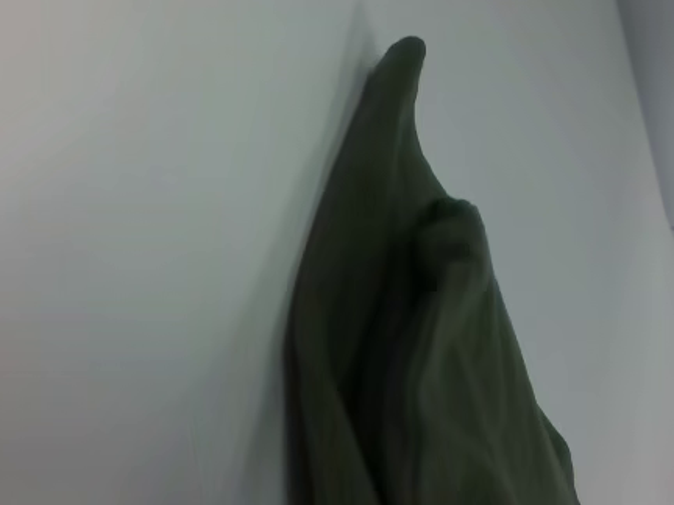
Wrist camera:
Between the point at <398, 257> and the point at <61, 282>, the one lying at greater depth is the point at <398, 257>.
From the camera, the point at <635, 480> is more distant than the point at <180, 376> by 41.1 centimeters.
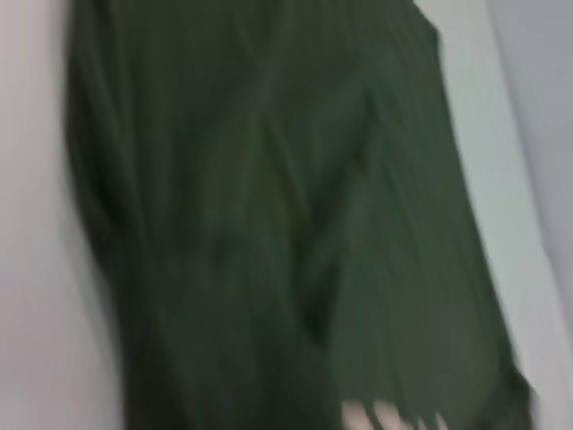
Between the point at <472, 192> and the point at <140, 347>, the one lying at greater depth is the point at <472, 192>.
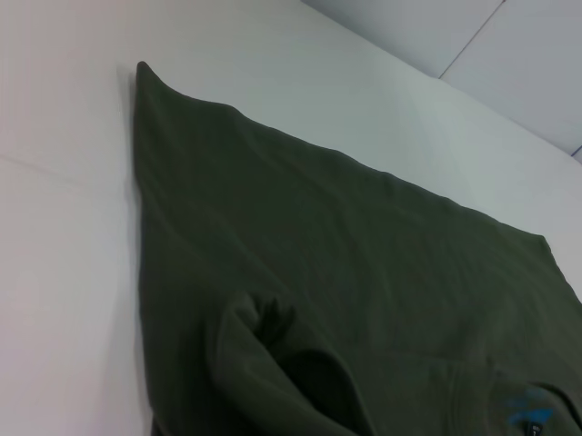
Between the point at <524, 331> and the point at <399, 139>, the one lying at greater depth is the point at <399, 139>.
